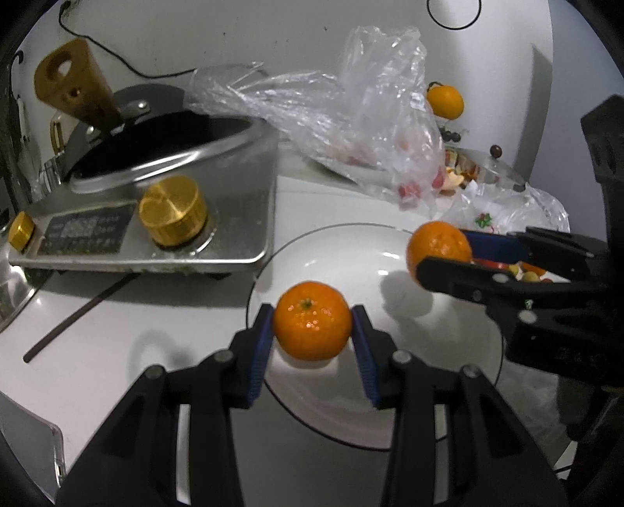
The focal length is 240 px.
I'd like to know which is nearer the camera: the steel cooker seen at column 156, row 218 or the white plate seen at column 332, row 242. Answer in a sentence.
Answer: Between the steel cooker seen at column 156, row 218 and the white plate seen at column 332, row 242, the one that comes first in depth is the steel cooker.
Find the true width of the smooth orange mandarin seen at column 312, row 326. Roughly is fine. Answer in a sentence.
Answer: To grasp the smooth orange mandarin seen at column 312, row 326, the gripper must open about 4 cm.
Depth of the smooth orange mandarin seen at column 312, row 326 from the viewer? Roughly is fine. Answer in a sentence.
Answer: The distance between the lens and the smooth orange mandarin seen at column 312, row 326 is 10 cm.
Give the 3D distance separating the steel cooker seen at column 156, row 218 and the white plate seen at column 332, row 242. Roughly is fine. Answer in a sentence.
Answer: As the crow flies, the steel cooker seen at column 156, row 218 to the white plate seen at column 332, row 242 is 14 cm.
